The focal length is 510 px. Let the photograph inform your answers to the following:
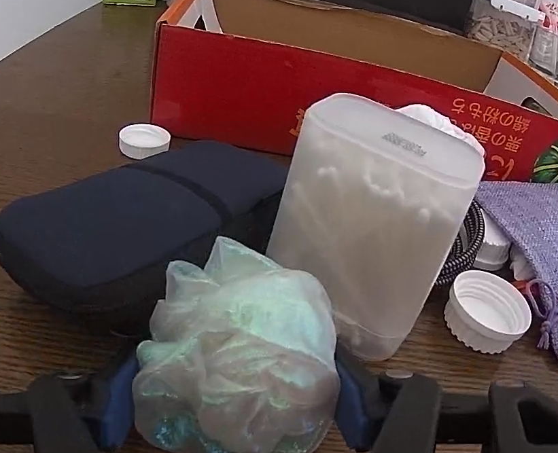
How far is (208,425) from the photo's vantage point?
11.2 centimetres

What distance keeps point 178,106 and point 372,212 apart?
0.570 feet

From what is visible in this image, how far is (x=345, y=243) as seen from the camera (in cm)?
17.3

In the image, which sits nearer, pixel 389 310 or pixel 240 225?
pixel 389 310

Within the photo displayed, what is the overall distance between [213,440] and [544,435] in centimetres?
7.5

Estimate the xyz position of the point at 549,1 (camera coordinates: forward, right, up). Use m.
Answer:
(0.626, 0.410, 0.332)

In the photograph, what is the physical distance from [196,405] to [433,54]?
18.82 inches

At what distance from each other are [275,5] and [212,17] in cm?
6.8

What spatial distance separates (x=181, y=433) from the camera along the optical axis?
117 mm

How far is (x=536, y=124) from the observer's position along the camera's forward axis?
300 mm

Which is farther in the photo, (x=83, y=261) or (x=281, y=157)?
(x=281, y=157)

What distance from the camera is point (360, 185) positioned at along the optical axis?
162mm

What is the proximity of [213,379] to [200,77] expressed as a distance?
213mm

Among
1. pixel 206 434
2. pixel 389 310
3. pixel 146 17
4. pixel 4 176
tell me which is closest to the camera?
pixel 206 434

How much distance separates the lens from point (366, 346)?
0.604 feet

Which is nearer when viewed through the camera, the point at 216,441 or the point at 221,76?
the point at 216,441

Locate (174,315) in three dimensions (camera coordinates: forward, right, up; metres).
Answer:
(0.128, -0.027, -0.023)

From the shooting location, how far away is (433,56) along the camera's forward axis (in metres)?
0.496

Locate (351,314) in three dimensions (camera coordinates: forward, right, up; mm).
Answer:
(181, 26, -32)

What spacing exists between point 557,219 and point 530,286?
6.1cm

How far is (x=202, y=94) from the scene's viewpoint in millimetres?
290

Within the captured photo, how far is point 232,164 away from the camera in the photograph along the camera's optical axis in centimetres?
22.8

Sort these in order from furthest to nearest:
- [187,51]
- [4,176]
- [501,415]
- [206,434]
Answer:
1. [187,51]
2. [4,176]
3. [206,434]
4. [501,415]
